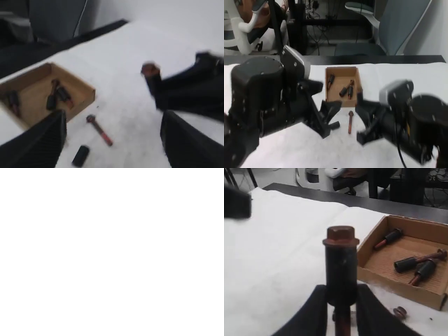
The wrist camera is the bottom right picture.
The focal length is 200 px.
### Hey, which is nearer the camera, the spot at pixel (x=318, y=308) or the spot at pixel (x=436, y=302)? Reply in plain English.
That's the spot at pixel (x=318, y=308).

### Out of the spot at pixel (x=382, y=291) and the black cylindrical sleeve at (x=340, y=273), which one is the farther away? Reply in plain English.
The spot at pixel (x=382, y=291), I'd say.

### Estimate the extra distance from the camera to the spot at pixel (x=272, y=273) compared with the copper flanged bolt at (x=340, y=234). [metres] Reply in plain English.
Approximately 0.297 m.

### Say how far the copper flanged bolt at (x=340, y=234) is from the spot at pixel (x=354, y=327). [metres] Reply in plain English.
~0.223 m

